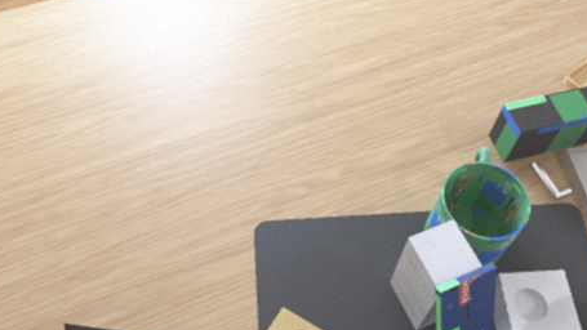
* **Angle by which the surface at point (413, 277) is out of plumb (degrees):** 0
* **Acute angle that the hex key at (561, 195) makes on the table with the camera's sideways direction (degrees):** 68
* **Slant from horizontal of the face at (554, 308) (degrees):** 2
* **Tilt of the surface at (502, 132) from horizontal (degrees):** 90
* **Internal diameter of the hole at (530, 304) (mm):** 31
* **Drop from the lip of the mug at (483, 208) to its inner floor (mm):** 74
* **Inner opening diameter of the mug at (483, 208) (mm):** 75
